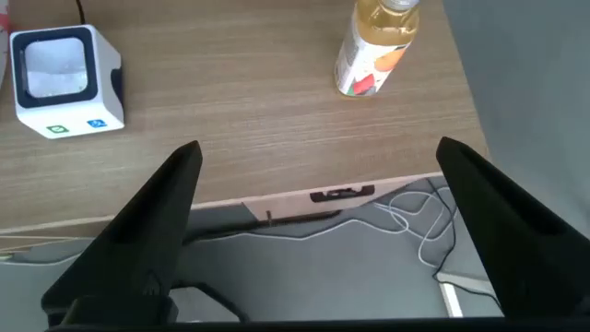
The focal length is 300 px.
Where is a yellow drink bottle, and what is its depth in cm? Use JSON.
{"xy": [373, 46], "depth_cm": 31.0}
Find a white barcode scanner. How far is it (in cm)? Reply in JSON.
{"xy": [63, 81], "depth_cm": 34.1}
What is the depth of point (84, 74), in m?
0.345
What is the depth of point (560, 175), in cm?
124.1
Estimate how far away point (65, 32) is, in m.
0.348
